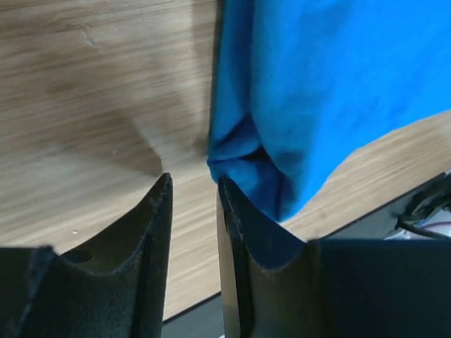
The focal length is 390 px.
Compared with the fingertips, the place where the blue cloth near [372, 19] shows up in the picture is higher.
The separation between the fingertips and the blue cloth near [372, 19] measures 8.5 cm.
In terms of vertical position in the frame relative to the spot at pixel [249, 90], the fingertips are further down.
